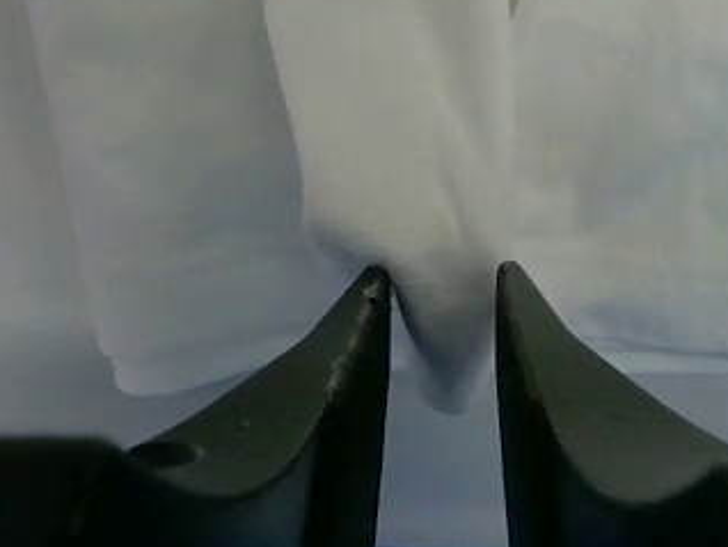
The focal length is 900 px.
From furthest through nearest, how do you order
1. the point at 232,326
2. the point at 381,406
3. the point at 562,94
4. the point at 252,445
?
the point at 232,326 > the point at 562,94 > the point at 381,406 > the point at 252,445

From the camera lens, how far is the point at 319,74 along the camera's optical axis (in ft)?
0.52

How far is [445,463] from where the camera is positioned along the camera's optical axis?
216mm

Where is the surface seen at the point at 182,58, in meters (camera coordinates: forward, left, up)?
(0.175, 0.035, 0.042)

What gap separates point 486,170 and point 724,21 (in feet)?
0.17

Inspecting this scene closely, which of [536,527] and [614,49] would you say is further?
[614,49]

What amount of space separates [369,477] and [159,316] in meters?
0.09

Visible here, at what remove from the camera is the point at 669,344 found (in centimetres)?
18.7

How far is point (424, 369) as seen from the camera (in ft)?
0.60

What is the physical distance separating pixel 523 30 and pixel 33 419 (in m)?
0.15

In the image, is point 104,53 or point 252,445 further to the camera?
point 104,53

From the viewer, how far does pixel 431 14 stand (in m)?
0.15

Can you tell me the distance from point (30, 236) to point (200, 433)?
0.13m

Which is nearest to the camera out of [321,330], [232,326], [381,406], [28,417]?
[321,330]

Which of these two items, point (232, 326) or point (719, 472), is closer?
point (719, 472)

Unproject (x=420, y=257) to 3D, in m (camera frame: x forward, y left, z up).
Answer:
(0.164, -0.010, 0.003)

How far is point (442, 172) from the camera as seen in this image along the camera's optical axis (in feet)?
0.53

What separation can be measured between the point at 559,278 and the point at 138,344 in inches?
3.66

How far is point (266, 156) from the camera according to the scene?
0.18 m

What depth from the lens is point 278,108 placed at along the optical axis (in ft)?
0.58

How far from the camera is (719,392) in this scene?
0.20 metres

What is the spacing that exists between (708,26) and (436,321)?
74 mm

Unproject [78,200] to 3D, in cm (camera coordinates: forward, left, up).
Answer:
(19.3, 5.9, 1.6)
